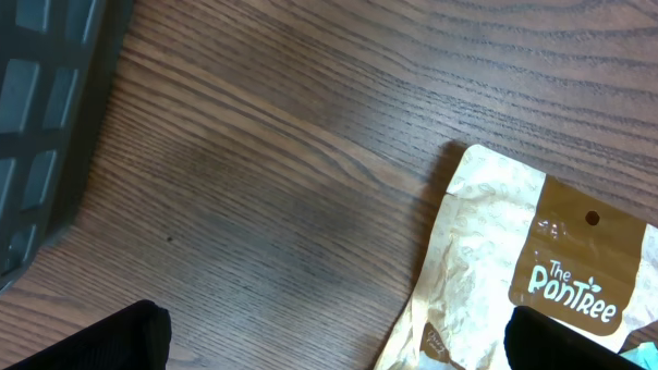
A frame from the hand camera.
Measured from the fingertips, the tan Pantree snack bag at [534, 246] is thirteen centimetres away.
